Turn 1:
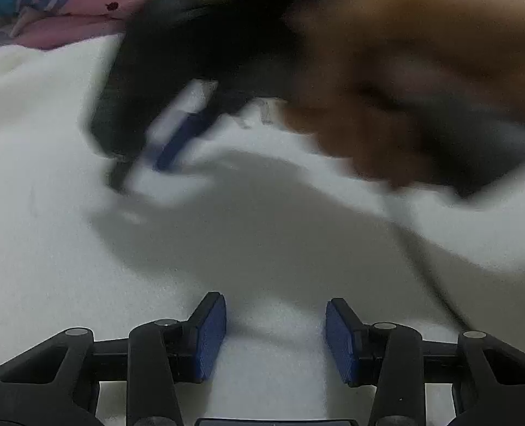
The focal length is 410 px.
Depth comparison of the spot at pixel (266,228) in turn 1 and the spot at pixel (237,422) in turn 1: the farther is the spot at pixel (266,228) in turn 1.
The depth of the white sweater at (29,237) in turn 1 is 17.6 cm.
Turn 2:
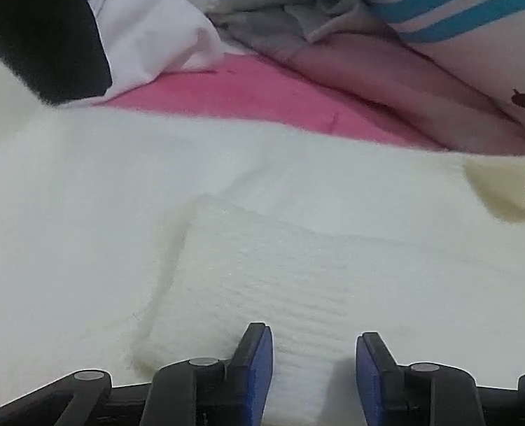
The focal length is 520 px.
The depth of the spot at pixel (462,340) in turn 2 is 17.9 cm.
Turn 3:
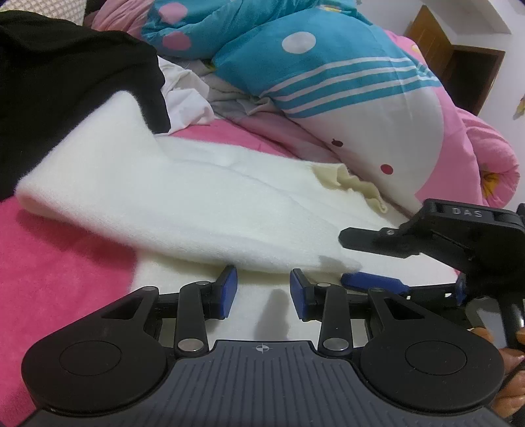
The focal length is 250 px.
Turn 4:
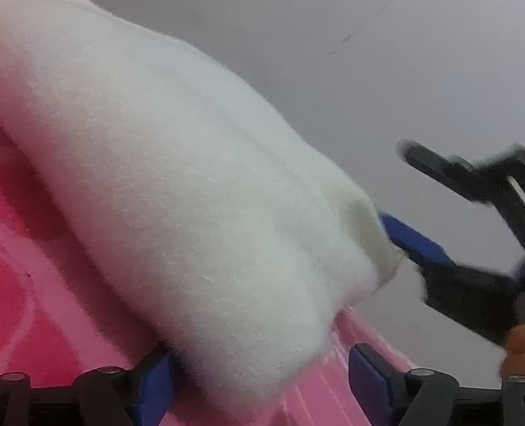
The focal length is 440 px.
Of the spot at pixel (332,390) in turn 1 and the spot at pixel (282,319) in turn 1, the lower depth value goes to the spot at pixel (332,390) in turn 1.
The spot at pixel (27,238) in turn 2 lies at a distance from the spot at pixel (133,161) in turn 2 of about 6.3 cm.
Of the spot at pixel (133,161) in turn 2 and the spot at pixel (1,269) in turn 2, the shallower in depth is the spot at pixel (1,269) in turn 2.
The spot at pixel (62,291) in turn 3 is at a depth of 9.8 cm.
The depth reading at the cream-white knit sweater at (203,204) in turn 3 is 18.1 cm.
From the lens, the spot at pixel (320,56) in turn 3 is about 32.4 cm away.
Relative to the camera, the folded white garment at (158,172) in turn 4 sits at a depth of 14.6 cm.
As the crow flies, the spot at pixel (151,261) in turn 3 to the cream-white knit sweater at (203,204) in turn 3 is 6.3 cm.
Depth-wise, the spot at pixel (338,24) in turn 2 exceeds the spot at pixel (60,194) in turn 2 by 19.9 cm.
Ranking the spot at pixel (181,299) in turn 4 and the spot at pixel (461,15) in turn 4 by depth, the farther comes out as the spot at pixel (461,15) in turn 4.
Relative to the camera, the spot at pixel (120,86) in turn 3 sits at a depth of 21.6 cm.
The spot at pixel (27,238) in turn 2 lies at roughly 17.2 cm from the camera.
